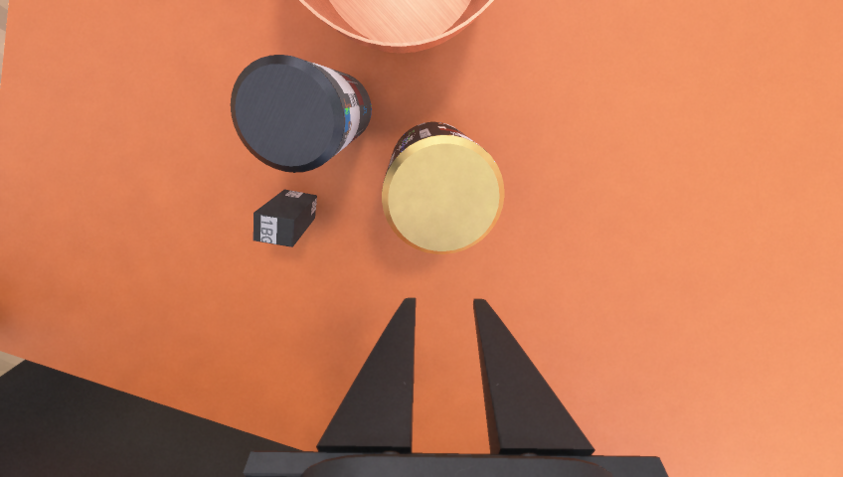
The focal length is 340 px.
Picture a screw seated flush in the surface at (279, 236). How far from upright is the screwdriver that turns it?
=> approx. 0°
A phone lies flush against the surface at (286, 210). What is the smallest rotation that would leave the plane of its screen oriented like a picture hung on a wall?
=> approx. 0°
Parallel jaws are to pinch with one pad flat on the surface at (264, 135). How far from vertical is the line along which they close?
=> approx. 0°
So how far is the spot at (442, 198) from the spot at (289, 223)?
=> approx. 4.7 in
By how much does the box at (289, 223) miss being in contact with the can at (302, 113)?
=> approx. 2.1 in
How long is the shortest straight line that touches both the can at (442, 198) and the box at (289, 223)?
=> approx. 2.8 in
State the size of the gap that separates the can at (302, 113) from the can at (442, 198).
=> approx. 1.1 in
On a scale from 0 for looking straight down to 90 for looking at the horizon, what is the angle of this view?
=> approx. 23°
